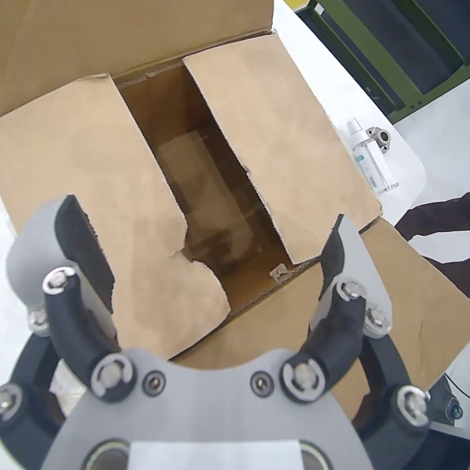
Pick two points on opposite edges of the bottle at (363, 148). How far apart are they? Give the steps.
Real size ≈ 14.1 cm
Endpoints: (347, 121), (389, 190)
Size in pixels = √((389 - 347)² + (190 - 121)²) = 81 px
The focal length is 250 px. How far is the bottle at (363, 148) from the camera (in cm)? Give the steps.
Depth = focal length · real size / size in pixels = 250 · 14.1 / 81 = 43.5 cm
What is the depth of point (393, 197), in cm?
45.7
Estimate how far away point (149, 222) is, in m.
0.209
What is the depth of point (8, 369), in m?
0.296
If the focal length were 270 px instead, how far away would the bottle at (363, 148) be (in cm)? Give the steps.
Depth = focal length · real size / size in pixels = 270 · 14.1 / 81 = 47.0 cm
